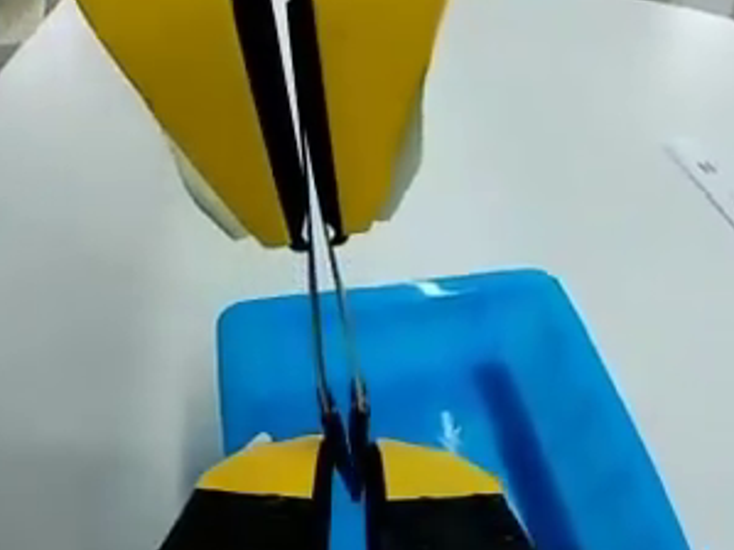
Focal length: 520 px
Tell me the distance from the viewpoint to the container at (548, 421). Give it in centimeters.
~18.3 centimeters
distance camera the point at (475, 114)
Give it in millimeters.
~368 millimeters
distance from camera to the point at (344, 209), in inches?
~2.6 inches
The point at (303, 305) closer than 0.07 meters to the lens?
no
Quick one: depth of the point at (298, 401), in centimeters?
~19.7 centimeters
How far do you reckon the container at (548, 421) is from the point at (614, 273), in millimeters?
~119 millimeters
